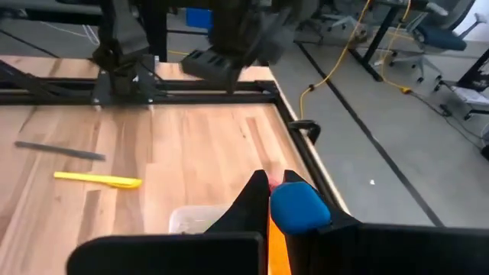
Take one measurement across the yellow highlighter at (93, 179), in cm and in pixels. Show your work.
Physical span ≈ 13.4 cm
Edges: (54, 175), (140, 184)
Apparent span = √((140 - 54)² + (184 - 175)²) = 86 px
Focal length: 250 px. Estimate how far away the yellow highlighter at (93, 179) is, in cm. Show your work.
Distance from the camera = focal length × physical span / apparent span = 250 × 13.4 / 86 = 39.0 cm
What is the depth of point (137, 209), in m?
0.388
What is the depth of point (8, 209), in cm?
35.0
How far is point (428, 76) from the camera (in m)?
3.275
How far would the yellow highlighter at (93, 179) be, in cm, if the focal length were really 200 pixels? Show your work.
Distance from the camera = focal length × physical span / apparent span = 200 × 13.4 / 86 = 31.2 cm
